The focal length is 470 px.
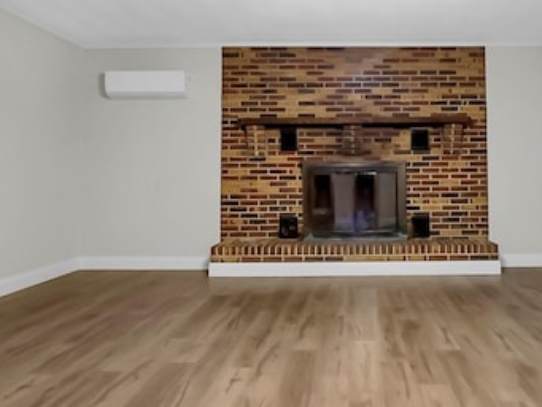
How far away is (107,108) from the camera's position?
17.6 feet

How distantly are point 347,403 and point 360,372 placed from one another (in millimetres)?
312

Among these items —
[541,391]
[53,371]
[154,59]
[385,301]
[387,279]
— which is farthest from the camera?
[154,59]

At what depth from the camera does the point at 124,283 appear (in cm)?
470

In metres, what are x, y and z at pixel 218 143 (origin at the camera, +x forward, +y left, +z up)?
(5.21, 0.53, 0.66)

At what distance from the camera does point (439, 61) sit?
4.80 meters

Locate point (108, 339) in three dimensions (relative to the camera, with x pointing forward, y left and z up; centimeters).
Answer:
(312, 93, -79)

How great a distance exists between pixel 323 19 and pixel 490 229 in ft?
9.19

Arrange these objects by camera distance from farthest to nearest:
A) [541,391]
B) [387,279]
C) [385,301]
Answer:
[387,279] > [385,301] > [541,391]

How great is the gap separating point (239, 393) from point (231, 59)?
3.76 m

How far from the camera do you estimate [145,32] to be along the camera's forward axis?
4.76 meters

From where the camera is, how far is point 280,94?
5088 millimetres

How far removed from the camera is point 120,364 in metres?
2.70

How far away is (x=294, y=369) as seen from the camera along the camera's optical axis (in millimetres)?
2458

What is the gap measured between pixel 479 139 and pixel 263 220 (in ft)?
8.23

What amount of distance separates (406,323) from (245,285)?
178 cm

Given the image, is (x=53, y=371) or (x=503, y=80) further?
(x=503, y=80)

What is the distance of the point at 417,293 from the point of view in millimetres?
3846

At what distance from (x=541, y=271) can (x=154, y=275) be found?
3864 mm

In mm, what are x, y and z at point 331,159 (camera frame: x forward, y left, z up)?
(5034, -665, 478)

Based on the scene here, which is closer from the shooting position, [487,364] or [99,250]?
[487,364]

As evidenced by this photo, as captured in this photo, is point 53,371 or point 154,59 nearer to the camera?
point 53,371

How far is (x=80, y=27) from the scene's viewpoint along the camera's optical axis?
4687mm
